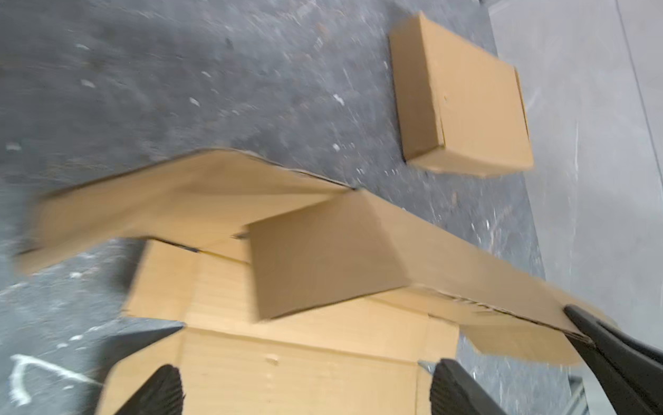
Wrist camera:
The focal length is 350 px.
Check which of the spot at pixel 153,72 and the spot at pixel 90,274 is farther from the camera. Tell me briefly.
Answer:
Farther: the spot at pixel 153,72
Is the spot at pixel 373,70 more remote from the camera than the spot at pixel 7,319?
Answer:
Yes
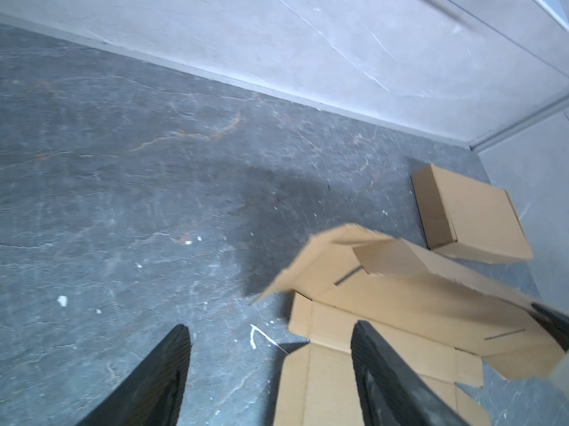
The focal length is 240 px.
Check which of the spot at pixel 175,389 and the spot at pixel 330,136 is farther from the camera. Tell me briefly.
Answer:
Farther: the spot at pixel 330,136
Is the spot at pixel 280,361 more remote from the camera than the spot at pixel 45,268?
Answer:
Yes
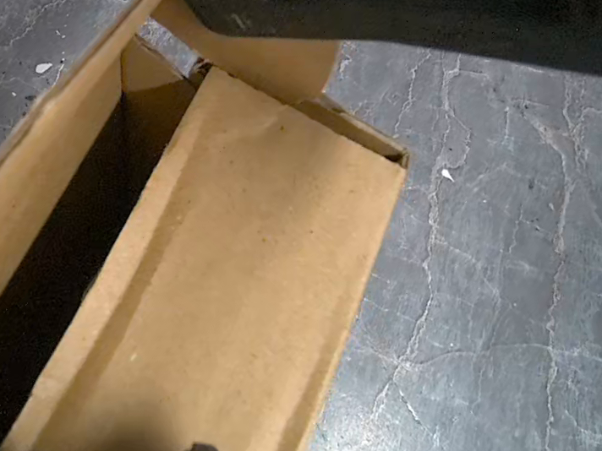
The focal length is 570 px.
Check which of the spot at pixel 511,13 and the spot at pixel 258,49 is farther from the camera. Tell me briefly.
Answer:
Farther: the spot at pixel 258,49
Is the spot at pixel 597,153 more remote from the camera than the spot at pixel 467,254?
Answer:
Yes
